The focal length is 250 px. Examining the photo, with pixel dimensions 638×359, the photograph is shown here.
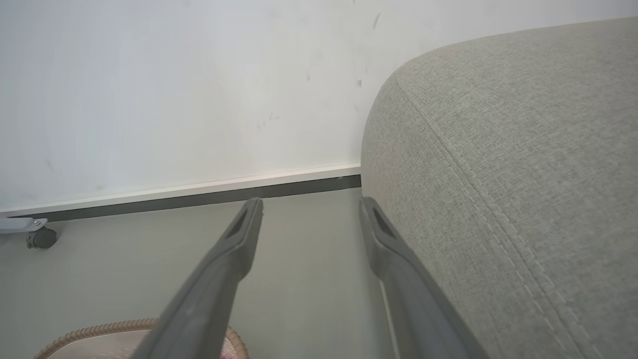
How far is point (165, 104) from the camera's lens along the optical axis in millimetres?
458

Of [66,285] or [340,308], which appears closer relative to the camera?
[340,308]

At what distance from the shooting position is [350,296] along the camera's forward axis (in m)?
0.398

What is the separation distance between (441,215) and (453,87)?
10.9cm

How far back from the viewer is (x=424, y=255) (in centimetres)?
14.7

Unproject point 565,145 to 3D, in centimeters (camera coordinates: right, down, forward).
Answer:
(12.0, -1.7, 11.2)

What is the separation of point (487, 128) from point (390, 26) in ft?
0.995

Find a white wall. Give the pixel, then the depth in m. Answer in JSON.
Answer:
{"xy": [175, 89], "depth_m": 0.438}

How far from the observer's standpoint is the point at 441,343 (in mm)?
52

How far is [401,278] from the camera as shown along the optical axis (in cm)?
6.9

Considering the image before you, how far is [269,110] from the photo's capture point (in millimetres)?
462

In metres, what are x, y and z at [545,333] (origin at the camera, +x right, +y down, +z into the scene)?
(0.081, 0.054, 0.081)

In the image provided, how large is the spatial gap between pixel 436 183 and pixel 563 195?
0.061 meters

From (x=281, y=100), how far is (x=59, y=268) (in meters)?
0.669

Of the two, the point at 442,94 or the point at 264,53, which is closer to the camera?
the point at 442,94

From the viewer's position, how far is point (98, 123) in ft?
1.591

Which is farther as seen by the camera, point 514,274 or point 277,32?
point 277,32

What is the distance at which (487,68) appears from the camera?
183 millimetres
